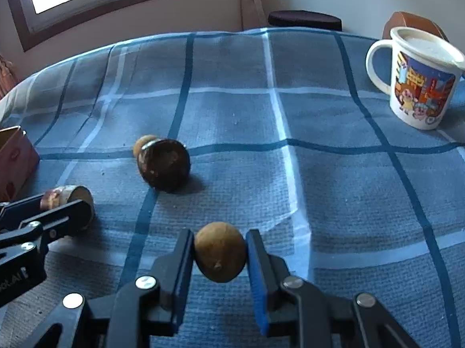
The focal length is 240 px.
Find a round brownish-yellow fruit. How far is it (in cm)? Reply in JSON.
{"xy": [219, 244], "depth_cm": 10.6}
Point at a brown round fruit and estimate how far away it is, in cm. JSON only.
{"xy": [163, 160], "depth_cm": 17.6}
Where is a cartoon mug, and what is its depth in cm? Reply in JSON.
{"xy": [420, 100], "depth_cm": 18.2}
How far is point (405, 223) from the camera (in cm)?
13.4
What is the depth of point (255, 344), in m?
0.10
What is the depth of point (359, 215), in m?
0.15
